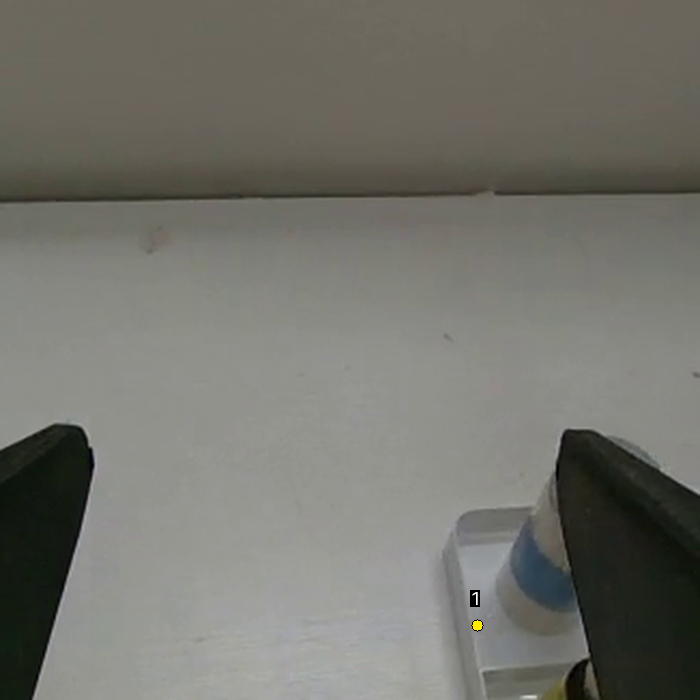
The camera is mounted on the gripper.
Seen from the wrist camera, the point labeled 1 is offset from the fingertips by 3.4 inches right.
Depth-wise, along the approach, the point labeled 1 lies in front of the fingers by 4.9 inches.
